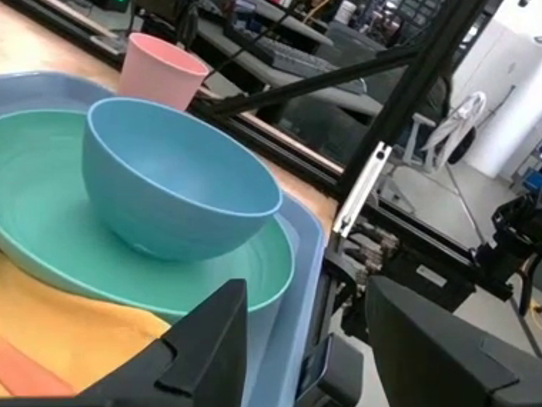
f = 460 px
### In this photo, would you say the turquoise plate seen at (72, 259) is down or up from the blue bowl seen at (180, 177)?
Down.

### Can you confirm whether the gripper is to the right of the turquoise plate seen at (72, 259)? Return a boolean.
True

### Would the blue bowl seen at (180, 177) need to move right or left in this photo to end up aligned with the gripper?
Right.

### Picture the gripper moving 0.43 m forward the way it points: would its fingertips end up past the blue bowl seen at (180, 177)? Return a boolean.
True

